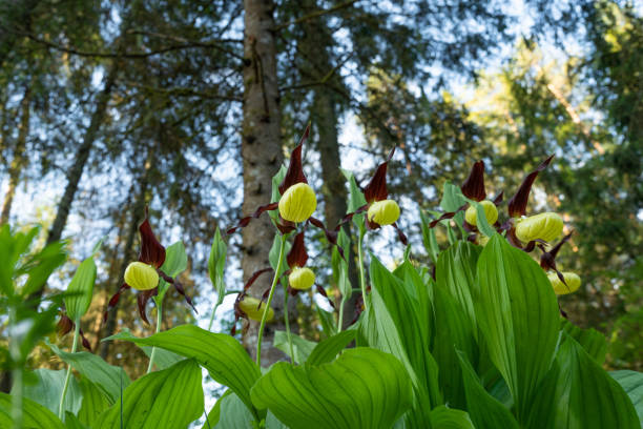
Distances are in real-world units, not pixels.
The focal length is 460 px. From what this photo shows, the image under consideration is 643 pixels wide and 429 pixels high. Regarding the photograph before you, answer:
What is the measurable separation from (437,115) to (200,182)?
2956mm

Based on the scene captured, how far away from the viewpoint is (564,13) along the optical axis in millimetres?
5102

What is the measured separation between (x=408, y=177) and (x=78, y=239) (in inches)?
161

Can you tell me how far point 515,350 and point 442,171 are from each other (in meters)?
4.84

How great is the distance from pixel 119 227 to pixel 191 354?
565cm

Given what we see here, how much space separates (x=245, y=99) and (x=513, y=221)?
270 cm

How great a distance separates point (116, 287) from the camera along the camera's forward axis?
5.82 meters

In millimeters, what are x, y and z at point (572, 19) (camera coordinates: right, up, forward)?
(2817, 2191, 5129)

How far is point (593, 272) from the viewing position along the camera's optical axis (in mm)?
6152

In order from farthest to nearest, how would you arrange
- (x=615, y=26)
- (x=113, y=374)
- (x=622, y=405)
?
1. (x=615, y=26)
2. (x=113, y=374)
3. (x=622, y=405)

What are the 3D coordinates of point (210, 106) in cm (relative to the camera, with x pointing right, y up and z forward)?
(-105, 102, 432)

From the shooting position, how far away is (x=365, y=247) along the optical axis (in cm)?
545

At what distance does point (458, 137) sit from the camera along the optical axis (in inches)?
219

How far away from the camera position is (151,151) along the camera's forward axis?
5.16 m

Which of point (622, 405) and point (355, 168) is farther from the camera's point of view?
point (355, 168)

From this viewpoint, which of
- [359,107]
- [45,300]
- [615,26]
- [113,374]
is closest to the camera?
[45,300]

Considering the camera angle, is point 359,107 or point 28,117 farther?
point 28,117

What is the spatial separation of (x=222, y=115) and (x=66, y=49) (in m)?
1.59

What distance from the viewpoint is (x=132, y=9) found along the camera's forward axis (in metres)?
4.82

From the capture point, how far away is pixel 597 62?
18.4ft

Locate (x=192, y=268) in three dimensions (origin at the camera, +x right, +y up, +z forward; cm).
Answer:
(-149, -63, 527)

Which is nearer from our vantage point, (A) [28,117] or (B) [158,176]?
(B) [158,176]

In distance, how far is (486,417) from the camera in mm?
758
